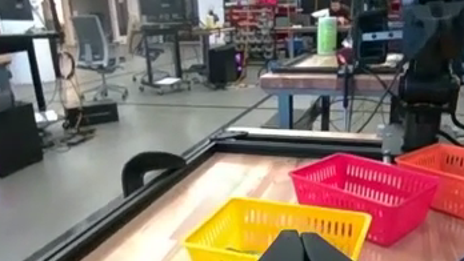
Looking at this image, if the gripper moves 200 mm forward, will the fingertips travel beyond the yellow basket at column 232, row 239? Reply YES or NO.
NO
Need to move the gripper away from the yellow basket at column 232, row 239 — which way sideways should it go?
right
